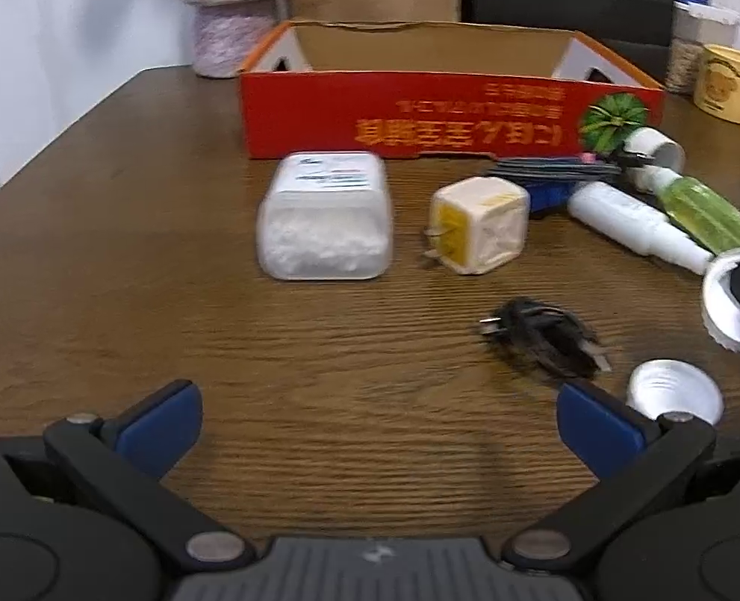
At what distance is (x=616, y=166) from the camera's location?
32.9 cm

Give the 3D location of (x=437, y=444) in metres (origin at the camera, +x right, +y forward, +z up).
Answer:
(0.025, 0.208, -0.055)

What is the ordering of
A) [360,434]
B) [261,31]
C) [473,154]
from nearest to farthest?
[360,434] → [473,154] → [261,31]

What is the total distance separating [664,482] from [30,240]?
1.243ft

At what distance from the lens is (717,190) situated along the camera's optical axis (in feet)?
1.268

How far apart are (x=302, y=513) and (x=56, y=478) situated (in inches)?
4.50

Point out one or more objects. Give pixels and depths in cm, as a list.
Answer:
- capless jar [674, 390]: 19.7 cm
- table [84, 271]: 29.8 cm

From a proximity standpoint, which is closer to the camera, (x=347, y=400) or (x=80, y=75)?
(x=347, y=400)

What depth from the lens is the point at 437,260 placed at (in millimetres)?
306

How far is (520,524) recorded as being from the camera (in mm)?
179

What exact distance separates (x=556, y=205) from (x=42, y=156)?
44.1 cm

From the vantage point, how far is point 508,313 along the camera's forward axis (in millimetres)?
239

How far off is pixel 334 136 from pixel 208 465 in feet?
0.899

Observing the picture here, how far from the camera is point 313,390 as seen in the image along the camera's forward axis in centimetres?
23.0

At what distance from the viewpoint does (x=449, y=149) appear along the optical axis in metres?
0.405

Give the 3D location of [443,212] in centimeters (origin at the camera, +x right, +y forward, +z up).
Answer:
(3.8, 28.6, 4.6)

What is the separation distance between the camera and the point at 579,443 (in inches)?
4.92

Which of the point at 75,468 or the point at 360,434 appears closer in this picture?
the point at 75,468
